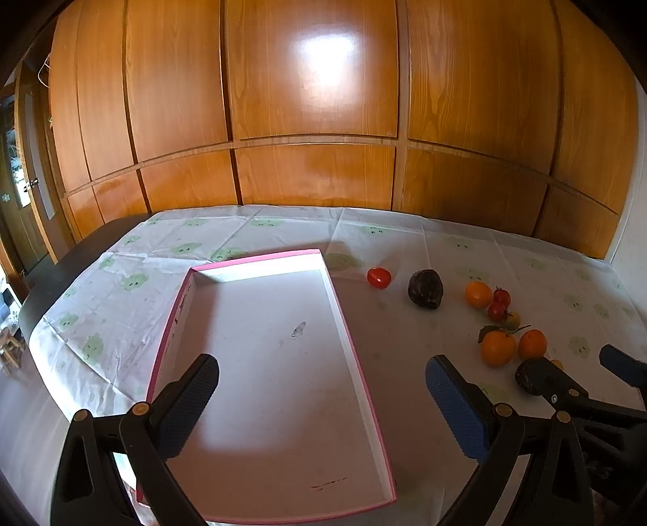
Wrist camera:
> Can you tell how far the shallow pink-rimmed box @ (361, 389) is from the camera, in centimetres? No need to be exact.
about 18 cm
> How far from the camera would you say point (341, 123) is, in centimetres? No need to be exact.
about 44 cm
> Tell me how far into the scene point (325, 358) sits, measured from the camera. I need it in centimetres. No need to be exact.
about 24 cm
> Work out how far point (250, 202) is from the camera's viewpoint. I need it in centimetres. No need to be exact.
about 60 cm
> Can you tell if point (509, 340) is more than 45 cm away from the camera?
no
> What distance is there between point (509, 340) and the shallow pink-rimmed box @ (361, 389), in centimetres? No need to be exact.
about 17 cm
